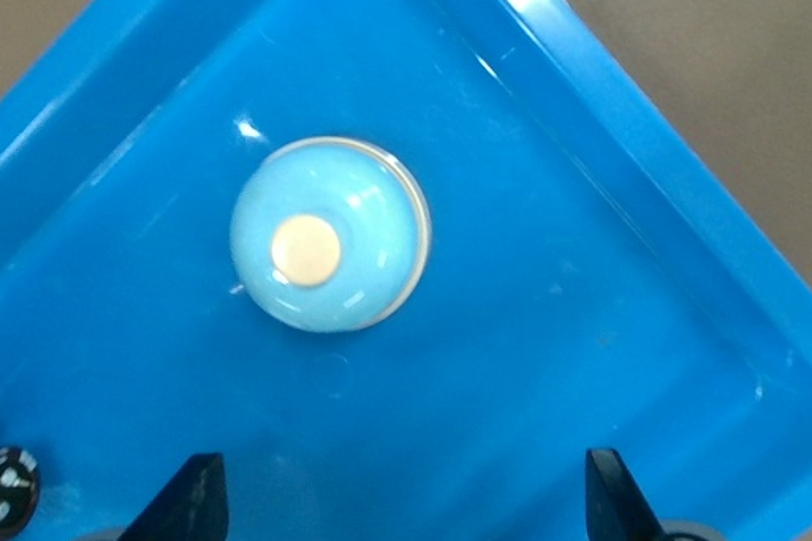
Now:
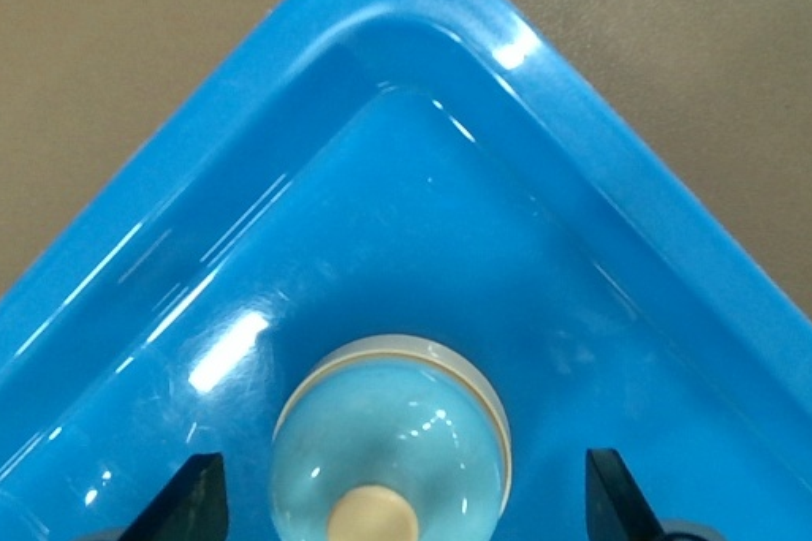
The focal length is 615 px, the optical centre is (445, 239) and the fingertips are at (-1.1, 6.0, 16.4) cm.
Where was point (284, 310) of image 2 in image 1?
[259, 112]
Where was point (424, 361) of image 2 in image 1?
[381, 159]
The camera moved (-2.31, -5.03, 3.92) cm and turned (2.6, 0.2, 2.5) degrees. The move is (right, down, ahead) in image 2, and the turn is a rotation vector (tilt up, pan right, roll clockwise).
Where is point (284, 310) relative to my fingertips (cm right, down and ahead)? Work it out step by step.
In image 1: (259, 112)
Lens distortion: small
With the camera's turn undone = (259, 112) rotated by (-2.6, -0.2, -2.5) degrees = (253, 149)
Parallax in y = 149 - 310 = -161 px
Pixels from centre = 149 - 239 = -90 px
Depth = (focal length * move down - pixels from centre * move ahead) / parallax = (615 * (-5.03) - (-90) * 3.92) / (-161) = (-3093.45 - (-352.8)) / (-161) = -2740.65 / (-161) = 17.0 cm
Right of the camera = (x - centre x) * depth / focal length = (284 - 445) * 17.0 / 615 = -4.5 cm
Down from the camera = (y - centre y) * depth / focal length = (310 - 239) * 17.0 / 615 = 2.0 cm
From the fingertips = (right, down, depth) - fingertips = (-4.5, 2.0, 17.0) - (-1.1, 6.0, 16.4) = (-3.4, -4.0, 0.6) cm
Is that point where the fingertips would close? no
